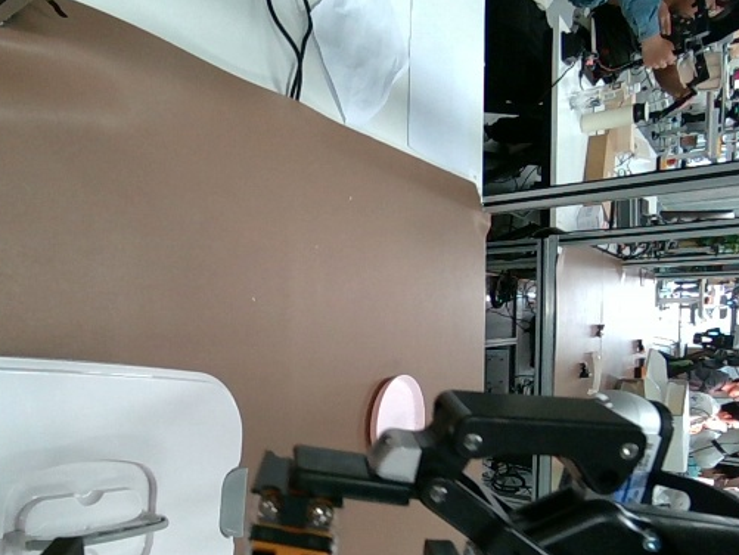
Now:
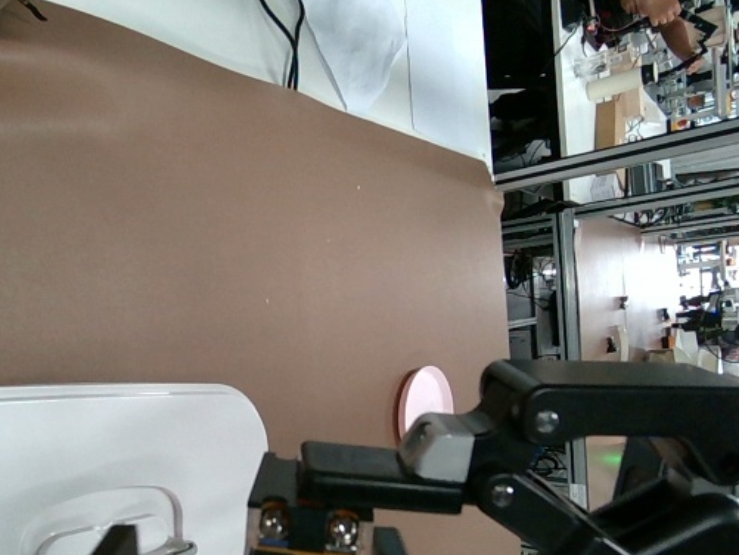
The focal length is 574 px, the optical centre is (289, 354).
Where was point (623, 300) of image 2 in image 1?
[599, 328]
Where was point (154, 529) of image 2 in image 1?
[129, 501]
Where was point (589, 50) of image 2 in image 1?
[585, 84]
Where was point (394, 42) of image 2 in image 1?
[396, 61]
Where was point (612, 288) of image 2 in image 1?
[590, 316]
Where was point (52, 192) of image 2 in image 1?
[57, 179]
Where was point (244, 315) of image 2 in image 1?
[230, 310]
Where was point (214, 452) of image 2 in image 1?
[191, 435]
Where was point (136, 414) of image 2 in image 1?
[122, 393]
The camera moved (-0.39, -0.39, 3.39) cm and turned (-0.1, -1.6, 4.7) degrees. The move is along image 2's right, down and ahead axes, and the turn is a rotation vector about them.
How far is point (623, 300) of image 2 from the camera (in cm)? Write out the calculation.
Match in image 1: (599, 328)
Lens distortion: small
Corrected for the turn = (599, 328) rotated by (0.1, 1.6, -4.7) degrees = (617, 300)
Parallax in x = 617 - 623 = -6 px, too small to triangulate
Depth by eye ≈ 236.3 cm
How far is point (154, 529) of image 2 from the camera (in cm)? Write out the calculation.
Match in image 1: (129, 501)
Lens distortion: small
Corrected for the turn = (129, 501) rotated by (0.1, 1.6, -4.7) degrees = (159, 511)
Parallax in y = 511 - 529 = -18 px
Pixels from centre = 511 - 354 = 157 px
Depth = (focal length * move down - pixels from centre * move ahead) / parallax = (574 * (-0.39) - 157 * 3.39) / (-18) = (-223.86 - 532.23) / (-18) = -756.09 / (-18) = 42.0 cm
